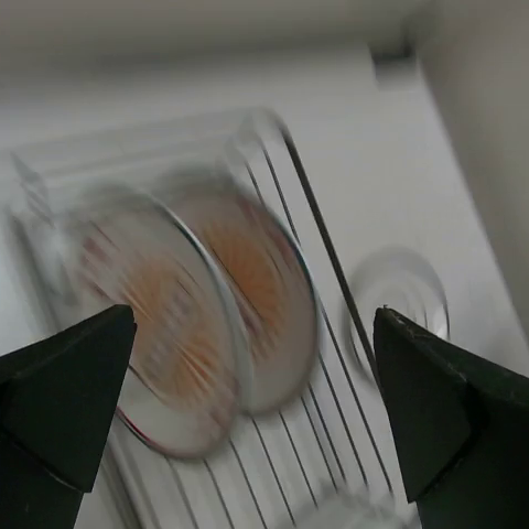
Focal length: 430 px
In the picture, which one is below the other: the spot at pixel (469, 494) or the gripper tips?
the spot at pixel (469, 494)
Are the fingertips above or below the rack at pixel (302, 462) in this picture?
above
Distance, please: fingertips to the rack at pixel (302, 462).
39.1 cm
